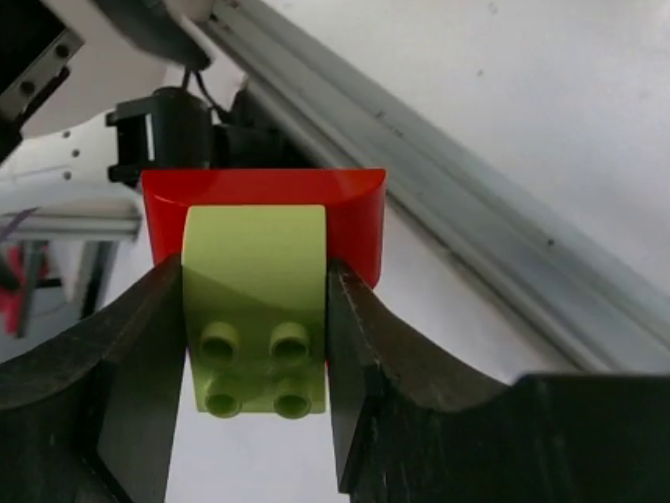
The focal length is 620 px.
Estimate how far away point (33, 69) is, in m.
0.238
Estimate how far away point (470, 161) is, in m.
0.393
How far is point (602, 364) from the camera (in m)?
0.323
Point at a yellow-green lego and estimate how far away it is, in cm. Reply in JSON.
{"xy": [255, 258], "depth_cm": 13.3}
